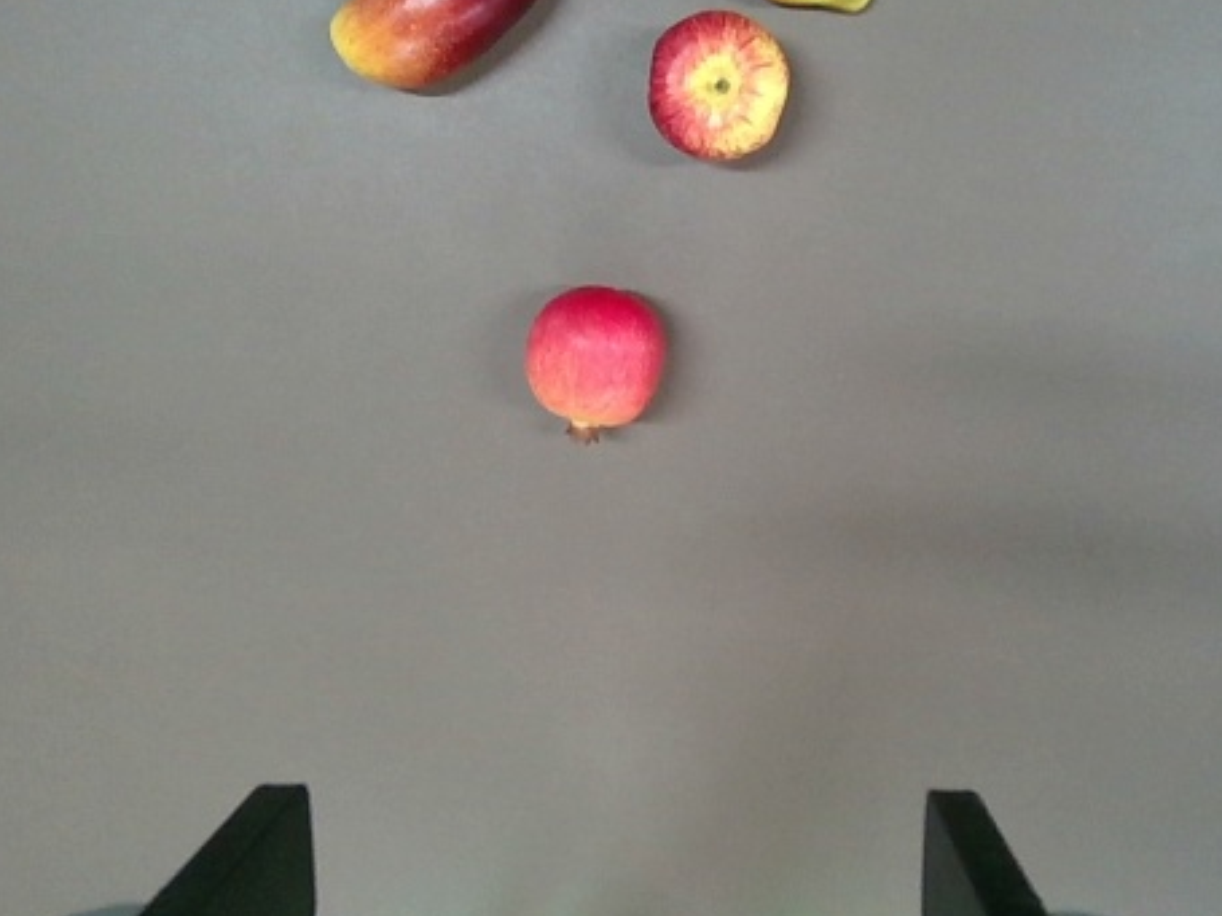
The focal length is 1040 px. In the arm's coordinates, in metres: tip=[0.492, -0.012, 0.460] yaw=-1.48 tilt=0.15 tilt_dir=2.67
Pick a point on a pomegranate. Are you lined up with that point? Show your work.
Pomegranate: pixel (597, 358)
Spot straight below the gripper: (725, 389)
Gap right in the picture ≈ -0.066 m
Gap up in the picture ≈ 0.027 m
Picture right, in the arm's axes = (cos(yaw), sin(yaw)) = (cos(-1.48), sin(-1.48)) = (0.091, -0.996)
Picture up, in the arm's axes = (-sin(yaw), cos(yaw)) = (0.996, 0.091)
Move = gap right · picture right + gap up · picture up = -0.066 · (0.091, -0.996) + 0.027 · (0.996, 0.091) = (0.021, 0.068) m
New position = tip + move = (0.492, -0.012) + (0.021, 0.068) = (0.513, 0.056) m
Distance to move = √(0.021² + 0.068²) = 0.071 m
Lined up (within 0.02 m)? 0.071 ≥ 0.02, so no
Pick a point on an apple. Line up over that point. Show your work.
Apple: pixel (718, 84)
Spot straight below the gripper: (725, 389)
Gap right in the picture ≈ 0.000 m
Gap up in the picture ≈ 0.164 m
Picture right, in the arm's axes = (cos(yaw), sin(yaw)) = (cos(-1.48), sin(-1.48)) = (0.091, -0.996)
Picture up, in the arm's axes = (-sin(yaw), cos(yaw)) = (0.996, 0.091)
Move = gap right · picture right + gap up · picture up = 0.000 · (0.091, -0.996) + 0.164 · (0.996, 0.091) = (0.163, 0.015) m
New position = tip + move = (0.492, -0.012) + (0.163, 0.015) = (0.655, 0.003) m
Distance to move = √(0.163² + 0.015²) = 0.164 m
Lined up already (within 0.02 m)? 0.164 ≥ 0.02, so no
